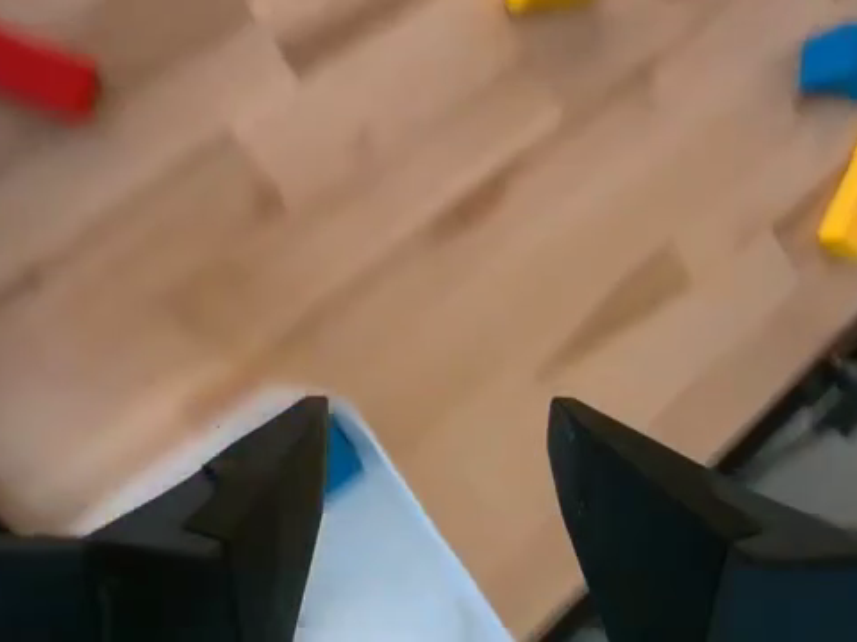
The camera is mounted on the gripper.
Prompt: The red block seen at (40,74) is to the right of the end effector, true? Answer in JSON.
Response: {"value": false}

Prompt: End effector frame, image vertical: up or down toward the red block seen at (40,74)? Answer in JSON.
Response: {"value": "up"}

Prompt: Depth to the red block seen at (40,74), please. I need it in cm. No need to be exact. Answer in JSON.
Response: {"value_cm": 23}

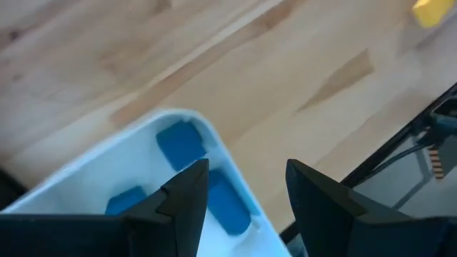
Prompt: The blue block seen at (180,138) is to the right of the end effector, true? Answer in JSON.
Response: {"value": false}

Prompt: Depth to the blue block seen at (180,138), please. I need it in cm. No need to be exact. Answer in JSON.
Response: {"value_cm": 19}

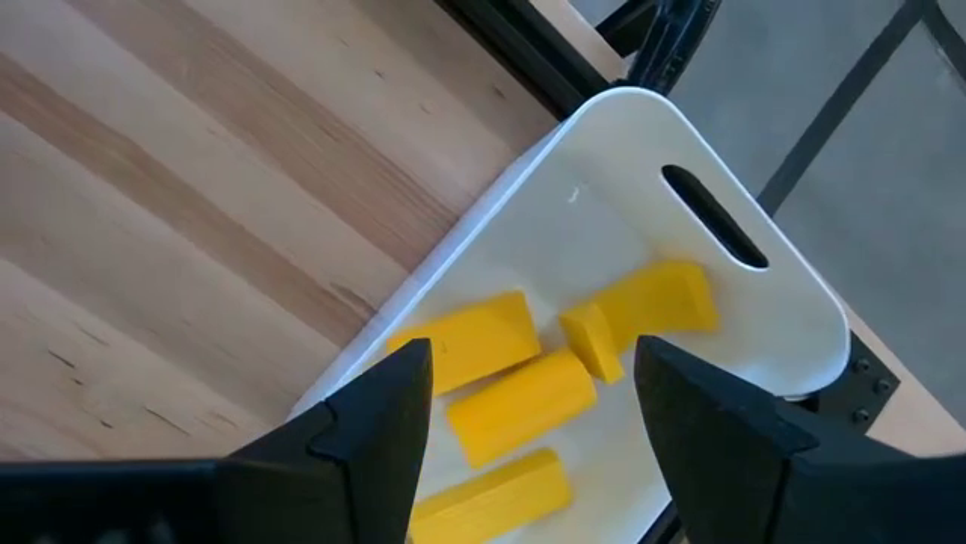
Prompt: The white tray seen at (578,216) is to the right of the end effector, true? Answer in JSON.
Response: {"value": true}

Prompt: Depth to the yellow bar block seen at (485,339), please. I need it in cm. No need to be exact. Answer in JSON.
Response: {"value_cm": 21}

